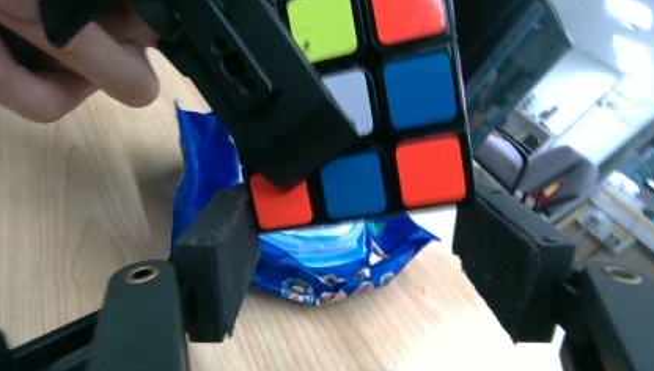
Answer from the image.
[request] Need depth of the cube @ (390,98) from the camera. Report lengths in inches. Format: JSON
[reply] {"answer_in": 3.3}
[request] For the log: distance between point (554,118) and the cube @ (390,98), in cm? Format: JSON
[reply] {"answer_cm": 436.7}
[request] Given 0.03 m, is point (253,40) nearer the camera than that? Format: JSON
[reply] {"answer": false}
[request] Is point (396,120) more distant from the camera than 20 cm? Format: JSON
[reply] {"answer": false}
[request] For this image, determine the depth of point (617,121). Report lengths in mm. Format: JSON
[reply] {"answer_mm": 3378}
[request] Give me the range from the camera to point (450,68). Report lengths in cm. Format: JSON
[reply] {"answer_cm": 8.1}
